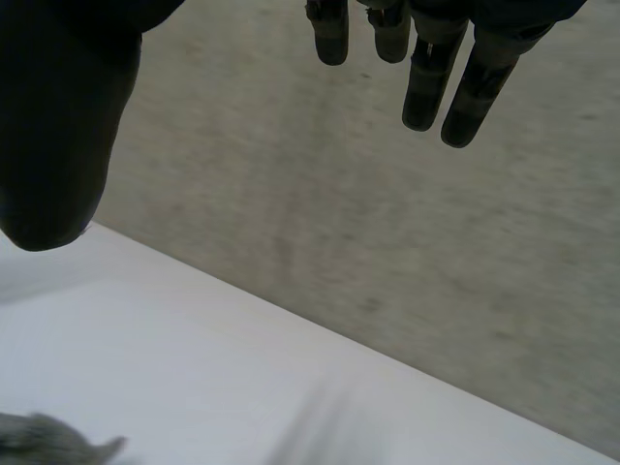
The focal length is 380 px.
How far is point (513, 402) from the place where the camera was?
58.6 cm

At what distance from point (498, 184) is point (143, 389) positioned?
539 mm

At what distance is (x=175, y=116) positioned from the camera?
2.427 ft

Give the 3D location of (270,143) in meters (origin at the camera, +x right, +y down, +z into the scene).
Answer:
(-0.064, -0.152, 0.680)

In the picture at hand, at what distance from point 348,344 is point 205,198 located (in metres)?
0.377

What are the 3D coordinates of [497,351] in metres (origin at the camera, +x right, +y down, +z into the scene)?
(0.296, 0.189, 0.587)

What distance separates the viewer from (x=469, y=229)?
0.586 m

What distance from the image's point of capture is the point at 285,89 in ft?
2.170

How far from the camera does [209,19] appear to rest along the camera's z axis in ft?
2.285

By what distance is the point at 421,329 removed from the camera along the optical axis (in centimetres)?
62.3

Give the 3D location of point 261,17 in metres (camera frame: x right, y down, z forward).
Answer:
(-0.080, -0.370, 0.664)

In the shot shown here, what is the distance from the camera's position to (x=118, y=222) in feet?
2.658

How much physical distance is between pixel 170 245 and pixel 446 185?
53.4 cm

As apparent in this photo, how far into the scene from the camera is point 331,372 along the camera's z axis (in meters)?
0.533

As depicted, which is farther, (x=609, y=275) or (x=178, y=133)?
(x=178, y=133)

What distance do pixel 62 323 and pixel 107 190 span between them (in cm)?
43.6

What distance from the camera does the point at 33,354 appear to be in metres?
0.384

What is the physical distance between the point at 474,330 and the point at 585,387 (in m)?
0.167

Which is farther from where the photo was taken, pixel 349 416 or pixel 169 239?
pixel 169 239

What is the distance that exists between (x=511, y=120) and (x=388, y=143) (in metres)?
0.179

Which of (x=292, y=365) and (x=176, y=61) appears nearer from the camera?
(x=292, y=365)
